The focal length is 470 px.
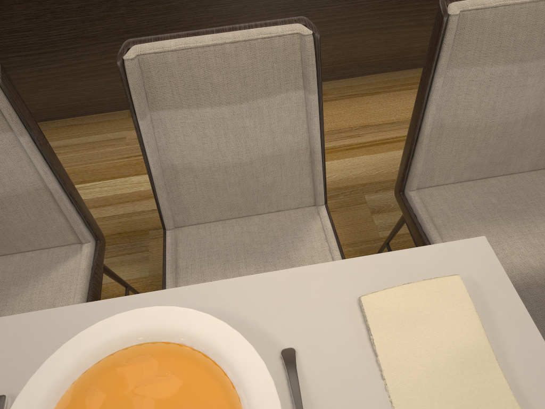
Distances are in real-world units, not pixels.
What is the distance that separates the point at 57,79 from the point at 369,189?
1378 millimetres

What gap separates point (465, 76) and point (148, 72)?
2.07 feet

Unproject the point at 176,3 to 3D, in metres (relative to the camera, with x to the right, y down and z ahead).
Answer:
(-0.38, -0.71, 1.84)

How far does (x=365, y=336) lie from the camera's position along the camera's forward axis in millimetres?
612

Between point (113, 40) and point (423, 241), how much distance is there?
1.48 meters

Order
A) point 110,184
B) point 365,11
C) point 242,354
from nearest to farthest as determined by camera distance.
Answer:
point 242,354 < point 110,184 < point 365,11

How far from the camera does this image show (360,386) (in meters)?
0.57

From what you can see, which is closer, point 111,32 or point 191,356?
point 191,356

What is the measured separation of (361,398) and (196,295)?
257 mm

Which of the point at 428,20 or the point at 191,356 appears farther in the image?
the point at 428,20

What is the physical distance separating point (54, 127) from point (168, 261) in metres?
1.38

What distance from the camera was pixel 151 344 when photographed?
23.7 inches

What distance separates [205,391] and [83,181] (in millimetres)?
1509

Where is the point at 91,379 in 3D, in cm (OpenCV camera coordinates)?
(-22, 24, 57)

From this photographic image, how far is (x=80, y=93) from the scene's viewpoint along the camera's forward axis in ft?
6.79

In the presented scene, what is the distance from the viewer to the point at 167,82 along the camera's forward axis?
0.87 metres

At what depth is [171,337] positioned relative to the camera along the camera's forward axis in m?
0.60

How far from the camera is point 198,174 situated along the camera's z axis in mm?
1023

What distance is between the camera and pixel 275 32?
850mm

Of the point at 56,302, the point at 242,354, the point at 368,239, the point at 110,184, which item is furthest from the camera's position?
the point at 110,184

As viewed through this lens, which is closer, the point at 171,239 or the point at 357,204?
the point at 171,239

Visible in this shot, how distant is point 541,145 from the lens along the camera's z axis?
1130mm

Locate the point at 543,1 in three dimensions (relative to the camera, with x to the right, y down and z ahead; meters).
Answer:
(0.51, -0.34, 0.88)
